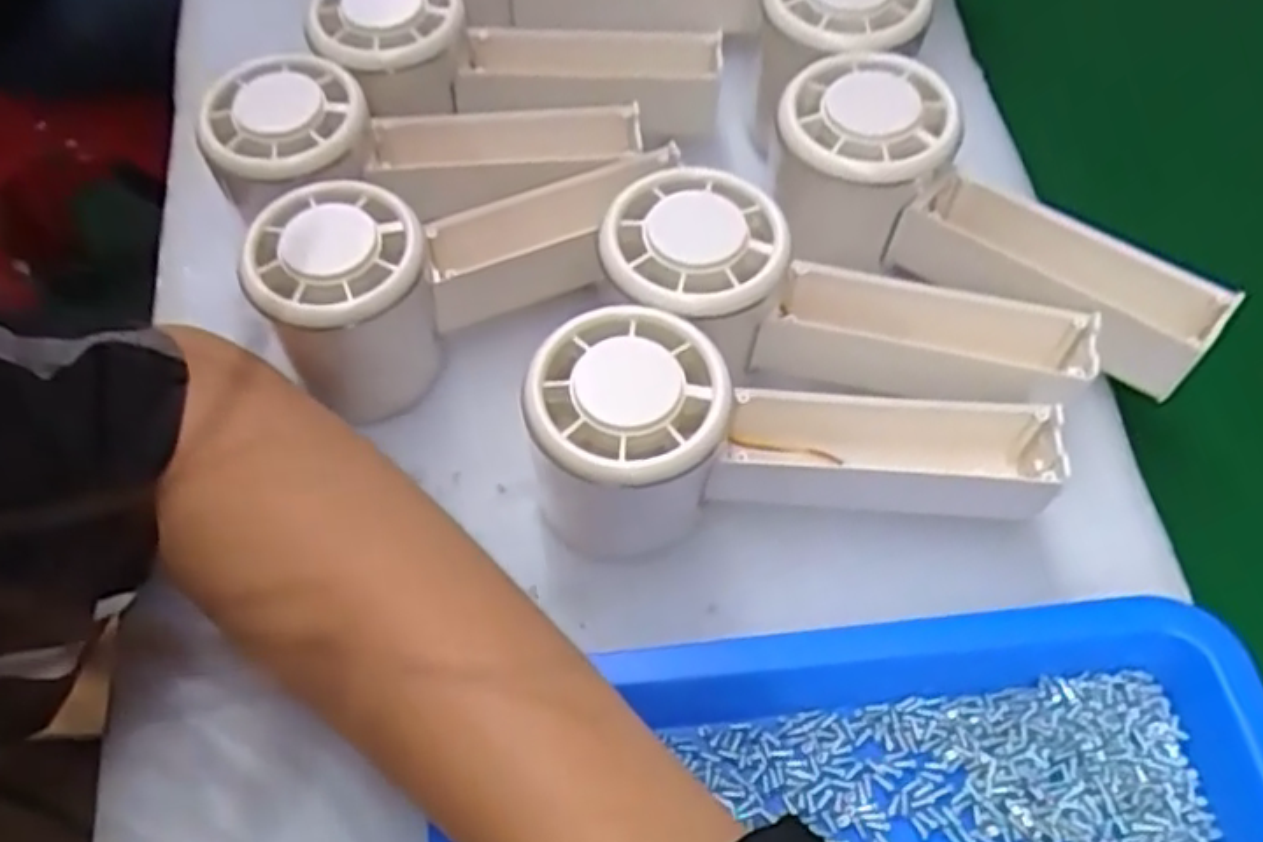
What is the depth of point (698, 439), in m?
0.277
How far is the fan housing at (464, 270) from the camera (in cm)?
33.3
